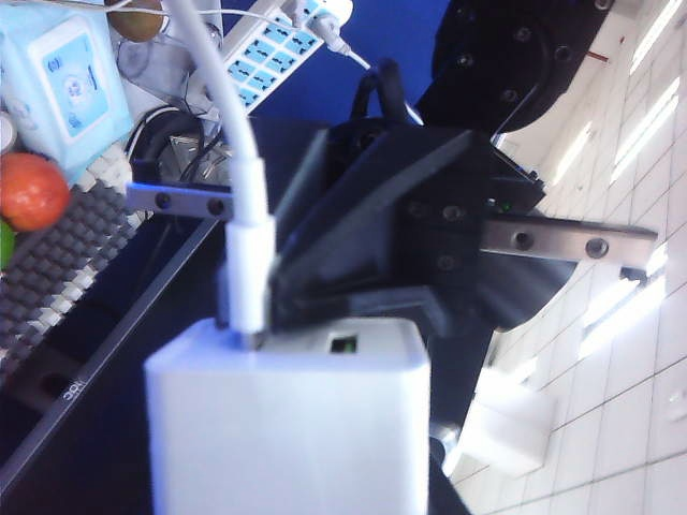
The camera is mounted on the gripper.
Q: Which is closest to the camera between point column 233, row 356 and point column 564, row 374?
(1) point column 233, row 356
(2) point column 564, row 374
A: (1)
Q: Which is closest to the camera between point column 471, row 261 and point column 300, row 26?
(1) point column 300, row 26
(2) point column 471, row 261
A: (2)
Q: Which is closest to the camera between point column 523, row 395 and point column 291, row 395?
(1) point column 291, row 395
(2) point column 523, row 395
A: (1)
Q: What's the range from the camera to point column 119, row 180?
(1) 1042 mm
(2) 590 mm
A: (2)
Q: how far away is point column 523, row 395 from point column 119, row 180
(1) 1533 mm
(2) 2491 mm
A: (2)
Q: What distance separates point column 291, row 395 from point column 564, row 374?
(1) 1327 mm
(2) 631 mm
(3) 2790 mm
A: (3)
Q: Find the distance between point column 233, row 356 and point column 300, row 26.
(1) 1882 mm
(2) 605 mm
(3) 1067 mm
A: (2)
